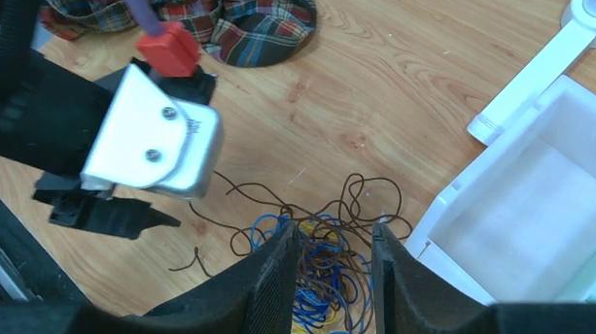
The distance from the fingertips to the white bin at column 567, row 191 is 28.7 cm.
